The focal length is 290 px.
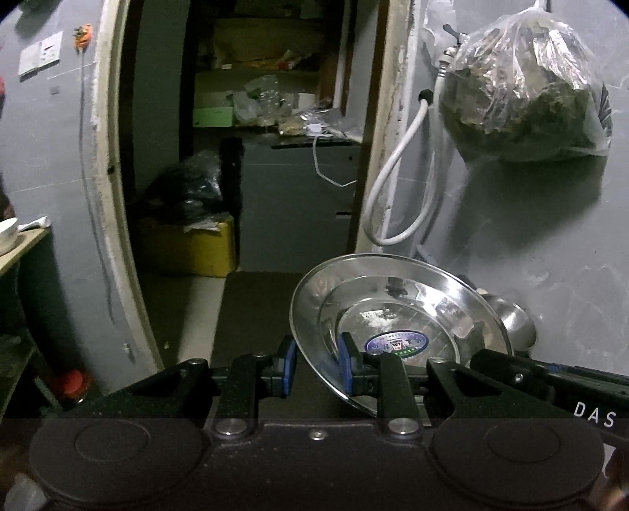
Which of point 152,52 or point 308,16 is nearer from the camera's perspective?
point 152,52

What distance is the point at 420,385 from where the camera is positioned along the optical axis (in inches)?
3.56

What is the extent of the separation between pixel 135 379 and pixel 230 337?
884mm

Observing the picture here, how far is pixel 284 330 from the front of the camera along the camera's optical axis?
39.0 centimetres

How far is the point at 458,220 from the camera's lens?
23.18 inches

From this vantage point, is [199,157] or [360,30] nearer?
[360,30]

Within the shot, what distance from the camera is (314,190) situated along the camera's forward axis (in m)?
1.058

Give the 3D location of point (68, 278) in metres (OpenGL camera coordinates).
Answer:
(-0.766, -0.032, -0.660)

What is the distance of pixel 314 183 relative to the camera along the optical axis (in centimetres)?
104.7

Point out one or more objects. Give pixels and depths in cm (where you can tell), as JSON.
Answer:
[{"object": "looped white hose", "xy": [371, 201], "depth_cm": 59.0}, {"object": "shiny steel plate", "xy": [397, 311], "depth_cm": 21.3}, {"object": "yellow bin", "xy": [189, 248], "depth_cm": 154.5}, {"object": "steel bowl", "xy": [515, 318], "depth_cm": 38.5}, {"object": "open doorway", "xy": [244, 138]}]

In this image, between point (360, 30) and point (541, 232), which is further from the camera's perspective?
point (360, 30)

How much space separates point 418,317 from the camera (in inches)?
7.95

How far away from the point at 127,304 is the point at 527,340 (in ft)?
3.250

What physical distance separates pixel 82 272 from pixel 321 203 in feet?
2.857

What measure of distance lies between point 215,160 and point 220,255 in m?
0.564

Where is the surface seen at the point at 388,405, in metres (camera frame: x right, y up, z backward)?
(0.018, -0.035, -0.067)

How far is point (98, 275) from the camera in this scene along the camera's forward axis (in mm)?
685

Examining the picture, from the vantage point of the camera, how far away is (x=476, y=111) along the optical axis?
30.7 centimetres
